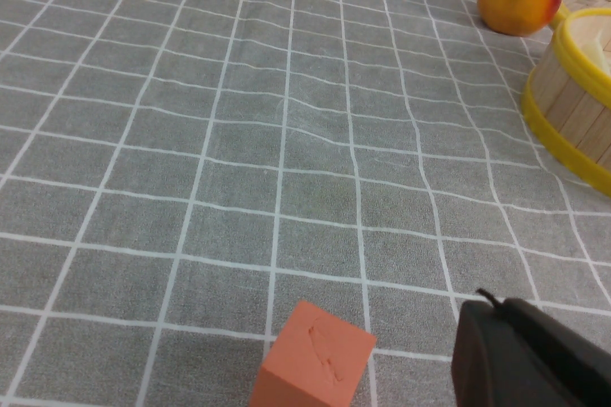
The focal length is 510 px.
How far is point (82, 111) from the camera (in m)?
0.316
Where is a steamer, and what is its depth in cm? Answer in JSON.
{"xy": [594, 130], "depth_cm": 36.0}
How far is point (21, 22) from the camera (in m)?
0.377
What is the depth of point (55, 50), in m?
0.360
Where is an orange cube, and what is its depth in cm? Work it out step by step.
Pixel: (317, 362)
Endpoints: (269, 350), (357, 387)
Span in pixels = sqrt((357 - 269)**2 + (387 - 350)**2) = 95 px
Real span ~ 3.4 cm
Depth = focal length * real span / span in pixels = 510 * 3.4 / 95 = 18.3 cm
